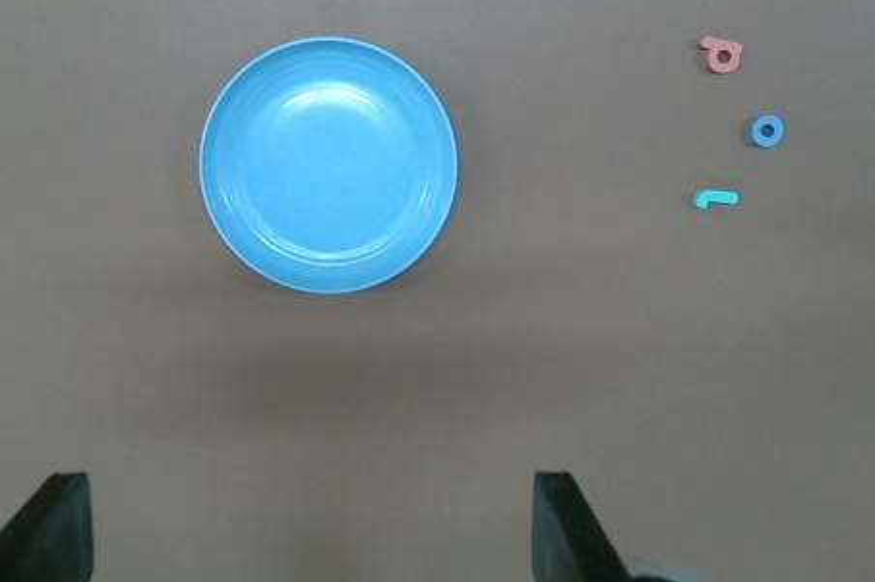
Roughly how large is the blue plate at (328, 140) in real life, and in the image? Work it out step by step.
Actual size ≈ 19.7 cm
Edges: (328, 37), (328, 292)
Size in the image = 292 − 37 = 255 px
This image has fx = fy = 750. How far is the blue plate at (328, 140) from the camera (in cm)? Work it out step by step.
Depth = focal length × actual size ÷ size in the image = 750 × 19.7 ÷ 255 = 57.9 cm
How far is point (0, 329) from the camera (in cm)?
62.2
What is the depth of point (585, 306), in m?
0.616
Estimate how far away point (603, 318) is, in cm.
61.8
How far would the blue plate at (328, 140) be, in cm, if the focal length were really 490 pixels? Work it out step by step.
Depth = focal length × actual size ÷ size in the image = 490 × 19.7 ÷ 255 = 37.9 cm
